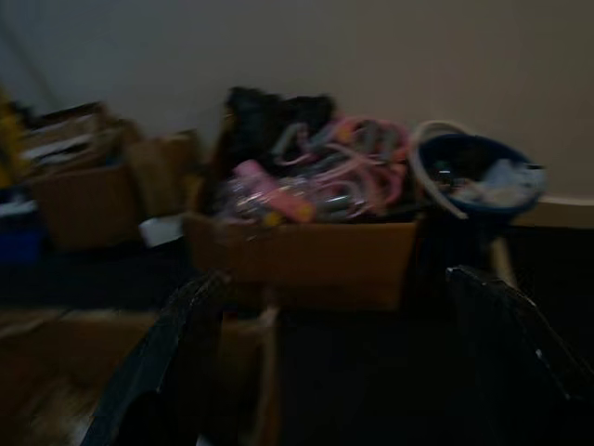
Q1. Is point (357, 156) in front of point (205, 299), as seen from the camera? (yes/no)
A1. no

Q2. Is point (248, 181) in front of point (265, 111), as seen from the camera? (yes/no)
A2. yes

Q3. Is point (528, 340) in front of point (296, 241), as seen from the camera? (yes/no)
A3. yes

Q4. Give the depth of point (526, 323) relative to the camera. Answer in centimeters.
A4. 7.6

